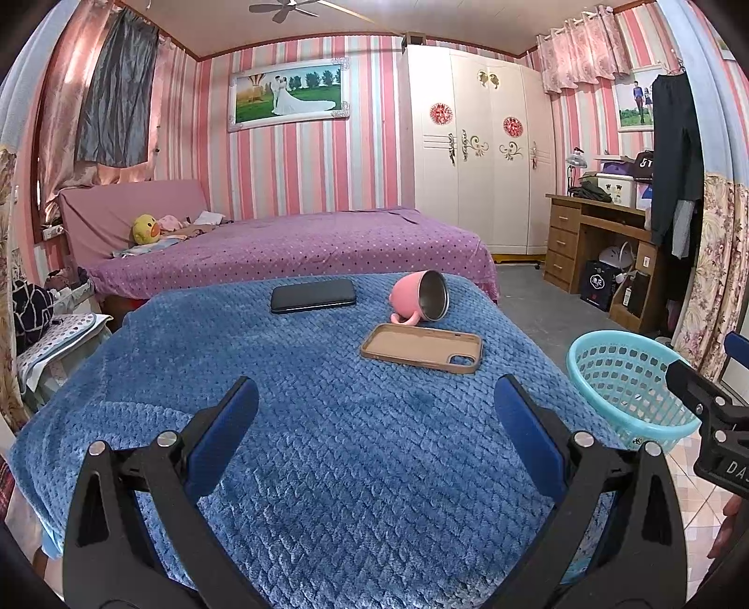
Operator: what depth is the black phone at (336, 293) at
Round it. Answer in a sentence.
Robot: The distance between the lens and the black phone at (336, 293) is 52cm.
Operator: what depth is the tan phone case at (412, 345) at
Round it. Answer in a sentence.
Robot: The distance between the lens and the tan phone case at (412, 345) is 37cm.
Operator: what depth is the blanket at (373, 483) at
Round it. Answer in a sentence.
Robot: The distance between the lens and the blanket at (373, 483) is 19cm.
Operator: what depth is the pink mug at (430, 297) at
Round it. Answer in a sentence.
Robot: The distance between the lens and the pink mug at (430, 297) is 47cm.
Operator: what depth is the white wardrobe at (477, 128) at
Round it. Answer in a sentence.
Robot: The distance between the lens and the white wardrobe at (477, 128) is 221cm.
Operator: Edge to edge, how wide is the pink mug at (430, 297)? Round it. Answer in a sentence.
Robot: A gripper closing on the pink mug at (430, 297) needs an opening of about 7cm.
